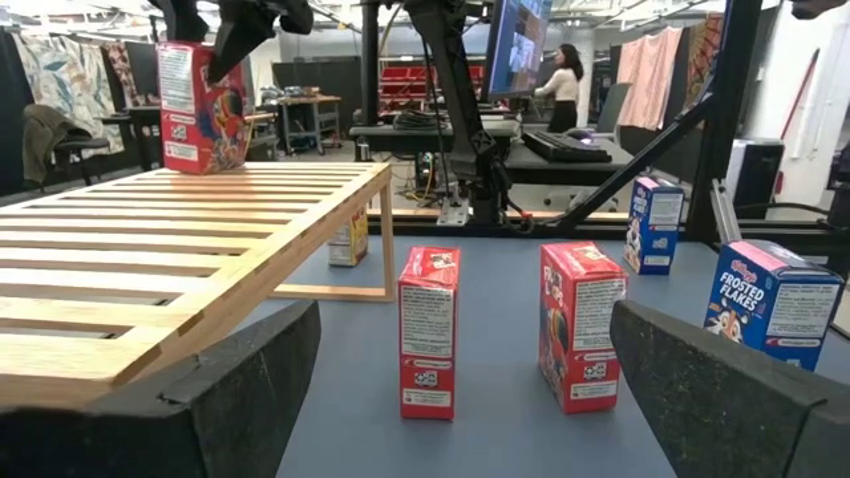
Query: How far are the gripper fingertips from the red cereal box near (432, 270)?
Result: Estimated at 206 mm.
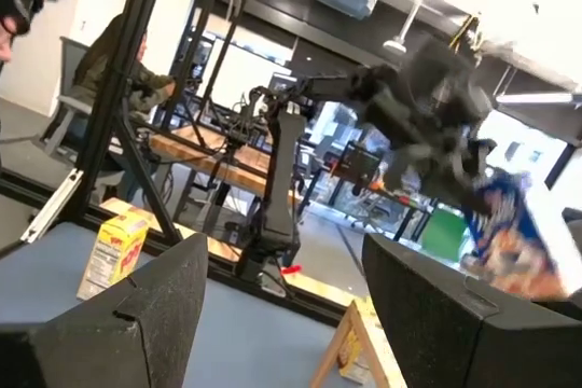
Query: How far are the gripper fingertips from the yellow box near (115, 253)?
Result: Estimated at 422 mm.
